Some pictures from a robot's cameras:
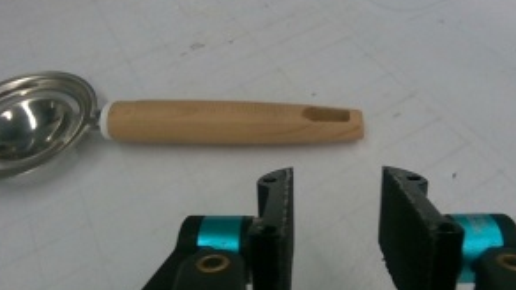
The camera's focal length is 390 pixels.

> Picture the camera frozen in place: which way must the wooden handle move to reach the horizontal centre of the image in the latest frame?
right
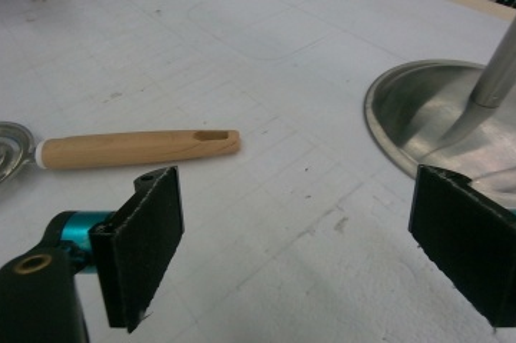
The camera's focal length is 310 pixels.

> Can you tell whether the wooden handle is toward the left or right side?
left
